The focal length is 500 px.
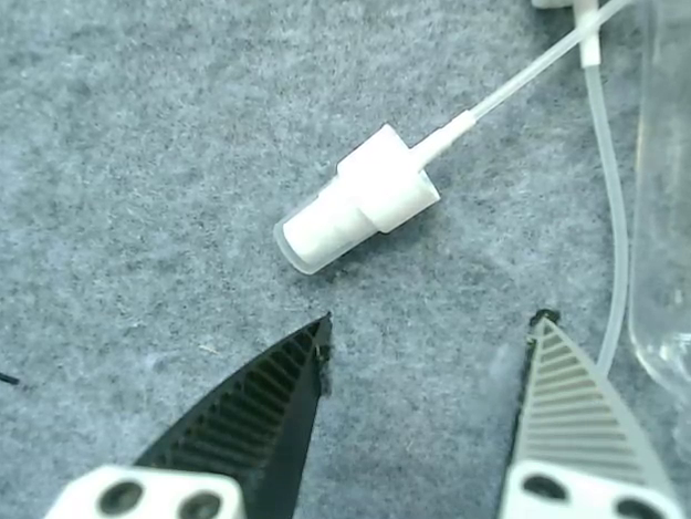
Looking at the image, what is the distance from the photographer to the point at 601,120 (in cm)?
12.9

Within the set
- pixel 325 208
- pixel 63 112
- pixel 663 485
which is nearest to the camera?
pixel 663 485

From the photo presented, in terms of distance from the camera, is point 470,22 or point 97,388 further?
point 97,388

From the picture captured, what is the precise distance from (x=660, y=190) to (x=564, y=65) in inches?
1.60

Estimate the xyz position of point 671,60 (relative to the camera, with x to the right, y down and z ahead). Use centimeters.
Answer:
(8.2, -5.0, 12.5)

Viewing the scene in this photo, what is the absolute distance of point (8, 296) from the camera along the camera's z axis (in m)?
0.158

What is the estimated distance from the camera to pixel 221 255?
0.147 metres

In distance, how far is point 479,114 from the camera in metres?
0.132

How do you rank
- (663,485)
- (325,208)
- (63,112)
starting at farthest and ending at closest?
(63,112)
(325,208)
(663,485)

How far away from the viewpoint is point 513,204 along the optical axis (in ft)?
0.441

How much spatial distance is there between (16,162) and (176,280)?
0.200 feet

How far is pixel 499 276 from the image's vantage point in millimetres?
137

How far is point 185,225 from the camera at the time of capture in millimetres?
147

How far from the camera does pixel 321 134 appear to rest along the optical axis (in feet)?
0.455

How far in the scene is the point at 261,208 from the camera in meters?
0.144

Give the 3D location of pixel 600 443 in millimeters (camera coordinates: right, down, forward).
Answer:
(42, 30, 83)

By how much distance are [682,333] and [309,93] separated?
11.9cm

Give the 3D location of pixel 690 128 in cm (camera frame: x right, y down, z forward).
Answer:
(8.8, -3.3, 12.7)

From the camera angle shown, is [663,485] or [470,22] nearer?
[663,485]

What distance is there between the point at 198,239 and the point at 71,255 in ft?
0.135

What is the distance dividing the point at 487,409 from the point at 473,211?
0.056 metres

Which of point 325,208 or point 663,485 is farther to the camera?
point 325,208

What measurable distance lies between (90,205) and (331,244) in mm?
77
